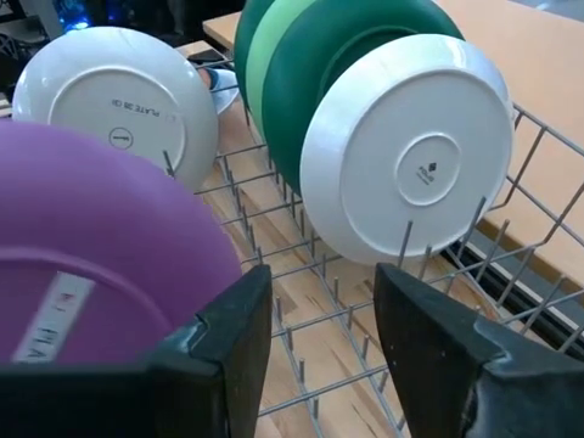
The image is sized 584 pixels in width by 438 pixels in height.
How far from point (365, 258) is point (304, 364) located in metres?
0.123

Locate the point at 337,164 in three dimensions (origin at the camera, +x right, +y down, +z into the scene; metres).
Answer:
(0.037, -0.044, 0.324)

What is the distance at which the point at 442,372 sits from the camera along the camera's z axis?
0.231 feet

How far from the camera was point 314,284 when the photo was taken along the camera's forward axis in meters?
0.467

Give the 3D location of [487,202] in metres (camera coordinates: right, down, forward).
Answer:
(0.196, -0.017, 0.398)

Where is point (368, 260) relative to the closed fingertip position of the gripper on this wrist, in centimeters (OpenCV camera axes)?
(6.5, 2.3, 28.9)

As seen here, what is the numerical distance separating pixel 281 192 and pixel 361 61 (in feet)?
0.899

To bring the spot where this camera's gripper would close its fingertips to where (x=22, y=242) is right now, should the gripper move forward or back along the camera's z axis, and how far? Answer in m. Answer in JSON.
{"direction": "forward", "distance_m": 0.045}

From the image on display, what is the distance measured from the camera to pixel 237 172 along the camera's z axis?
24.07 inches

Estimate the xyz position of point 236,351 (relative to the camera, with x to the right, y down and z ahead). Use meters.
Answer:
(-0.009, 0.021, 0.064)

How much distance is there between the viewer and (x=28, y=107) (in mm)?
402

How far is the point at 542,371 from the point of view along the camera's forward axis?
48 millimetres

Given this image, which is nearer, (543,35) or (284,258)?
(284,258)

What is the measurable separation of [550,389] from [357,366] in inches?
14.83

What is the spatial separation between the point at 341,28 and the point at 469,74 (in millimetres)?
124

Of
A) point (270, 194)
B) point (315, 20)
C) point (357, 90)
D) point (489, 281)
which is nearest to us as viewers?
point (357, 90)

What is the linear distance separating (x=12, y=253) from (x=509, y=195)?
54.7cm

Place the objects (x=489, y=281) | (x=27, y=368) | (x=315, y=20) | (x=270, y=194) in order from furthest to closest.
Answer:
(x=270, y=194) → (x=489, y=281) → (x=315, y=20) → (x=27, y=368)

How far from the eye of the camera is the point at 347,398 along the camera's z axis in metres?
0.376

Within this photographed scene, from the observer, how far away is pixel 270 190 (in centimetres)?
57.9

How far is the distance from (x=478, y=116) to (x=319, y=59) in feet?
0.501

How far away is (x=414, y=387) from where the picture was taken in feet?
0.271

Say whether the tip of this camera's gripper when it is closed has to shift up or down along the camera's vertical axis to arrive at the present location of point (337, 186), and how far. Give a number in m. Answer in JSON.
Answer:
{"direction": "up", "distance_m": 0.046}

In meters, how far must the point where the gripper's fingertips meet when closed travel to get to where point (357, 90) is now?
0.245

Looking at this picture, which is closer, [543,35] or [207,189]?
[207,189]

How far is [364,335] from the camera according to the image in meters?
0.421

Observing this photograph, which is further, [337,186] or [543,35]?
[543,35]
